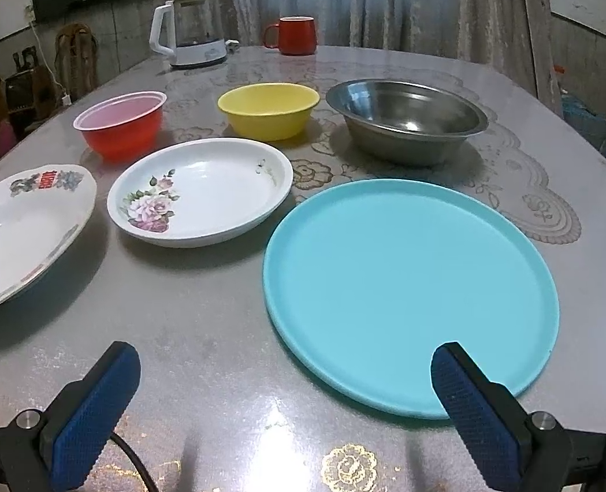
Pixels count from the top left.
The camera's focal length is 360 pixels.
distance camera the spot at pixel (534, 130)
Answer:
0.45 m
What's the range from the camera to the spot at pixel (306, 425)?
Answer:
0.16 m
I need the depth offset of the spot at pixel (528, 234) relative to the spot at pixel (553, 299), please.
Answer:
0.07 m
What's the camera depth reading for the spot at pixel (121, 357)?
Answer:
0.09 m
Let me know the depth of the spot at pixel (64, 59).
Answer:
1.76 m
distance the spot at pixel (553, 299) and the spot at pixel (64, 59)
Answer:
2.70 m
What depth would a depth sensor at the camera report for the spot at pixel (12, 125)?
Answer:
1.93 m
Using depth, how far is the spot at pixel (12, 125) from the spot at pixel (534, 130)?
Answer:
3.08 m
